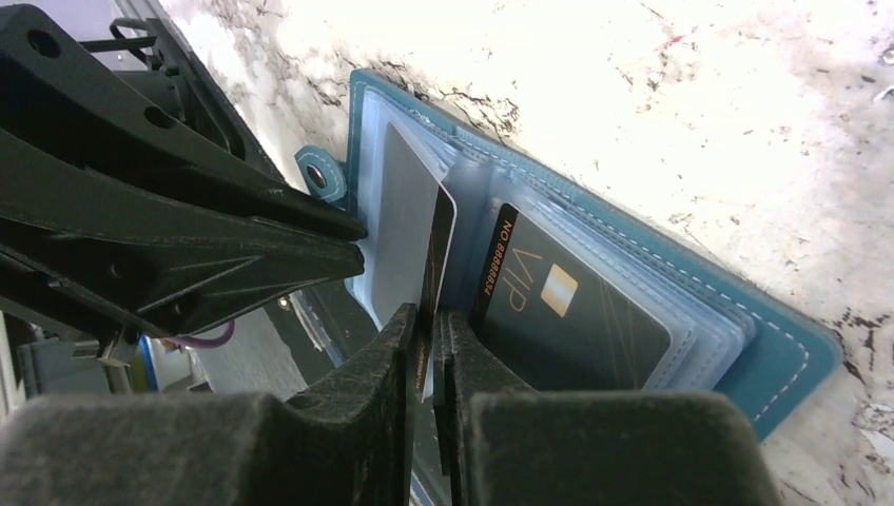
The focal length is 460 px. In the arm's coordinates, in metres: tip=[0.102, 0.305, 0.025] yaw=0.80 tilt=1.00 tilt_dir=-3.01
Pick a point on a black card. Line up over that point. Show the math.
Black card: pixel (563, 327)
Spot straight below the gripper: (463, 300)
Offset right in the image ≈ 0.048 m
Offset up in the image ≈ 0.011 m, ignoring height (the point only appears below the landing spot because of the viewpoint)
Image right, in the arm's axes = (cos(yaw), sin(yaw)) = (cos(0.80), sin(0.80)) = (0.697, 0.717)
Image up, in the arm's axes = (-sin(yaw), cos(yaw)) = (-0.717, 0.697)
Move = offset right × image right + offset up × image up = 0.048 × (0.697, 0.717) + 0.011 × (-0.717, 0.697) = (0.026, 0.042) m
New position = tip + move = (0.102, 0.305) + (0.026, 0.042) = (0.128, 0.347) m
Distance to move = √(0.026² + 0.042²) = 0.049 m
Already lined up (within 0.02 m)? 0.049 ≥ 0.02, so no
